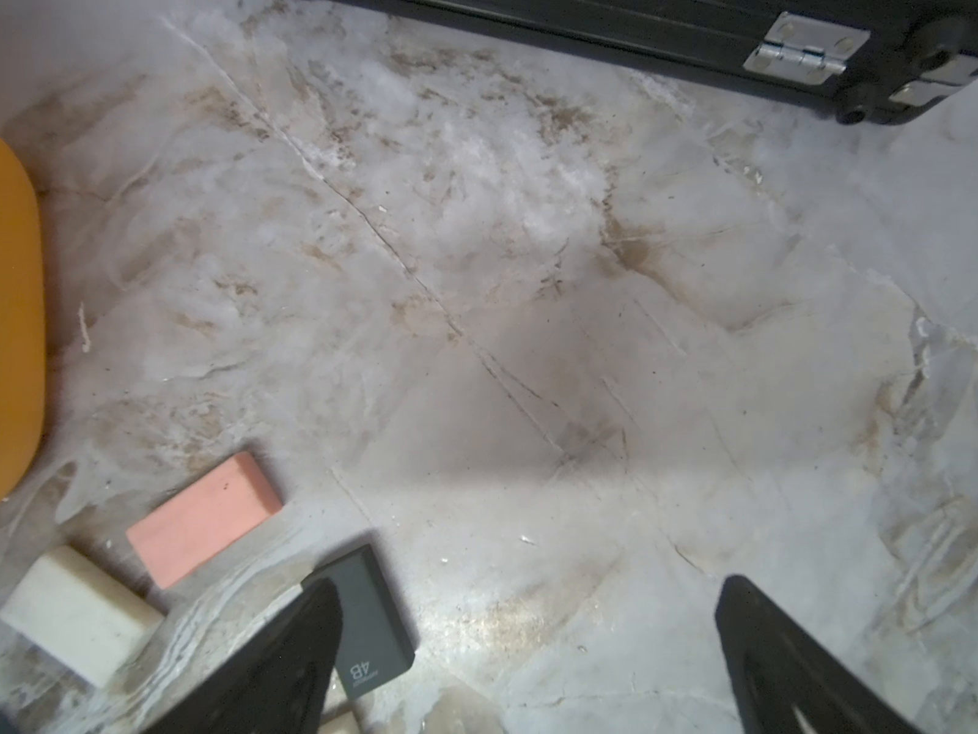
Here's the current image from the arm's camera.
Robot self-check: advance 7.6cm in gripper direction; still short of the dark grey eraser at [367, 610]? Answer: nope
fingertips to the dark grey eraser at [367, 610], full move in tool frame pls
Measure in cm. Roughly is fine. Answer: left 6; down 5; forward 3
